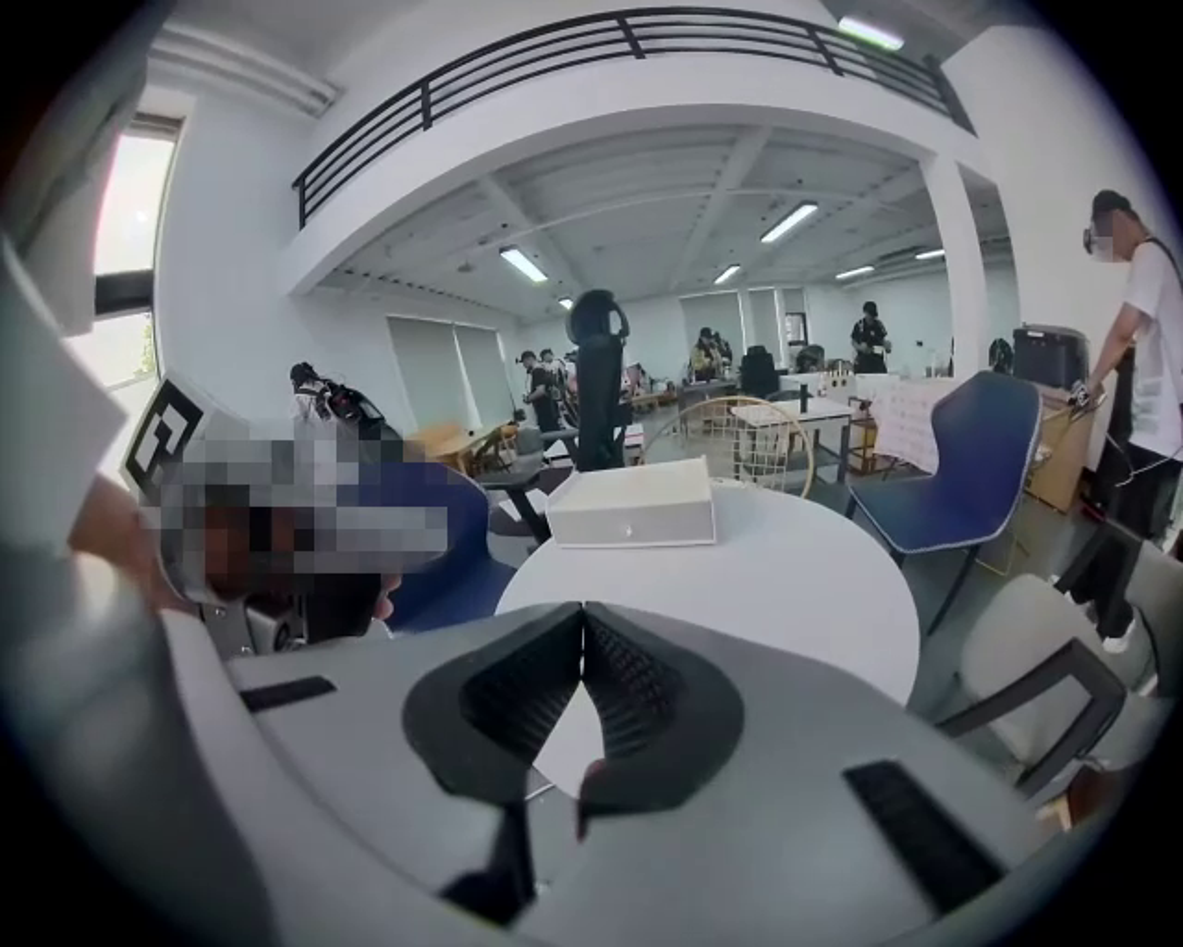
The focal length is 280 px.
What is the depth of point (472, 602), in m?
0.69
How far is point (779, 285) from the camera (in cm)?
454.1
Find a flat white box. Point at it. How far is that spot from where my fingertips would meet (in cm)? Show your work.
Where the fingertips would meet: pixel (572, 598), depth ≈ 10.7 cm
Flat white box: pixel (634, 500), depth ≈ 37.8 cm
Forward = object depth - fingertip depth = 37.8 - 10.7 = 27.1 cm
Right of the fingertips ≈ 7.0 cm
Down from the fingertips ≈ -0.8 cm
Straight-line distance = √(forward² + right² + down²) = √(27.1² + 7.0² + (-0.8)²) = 28.0 cm
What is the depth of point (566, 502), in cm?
43.1
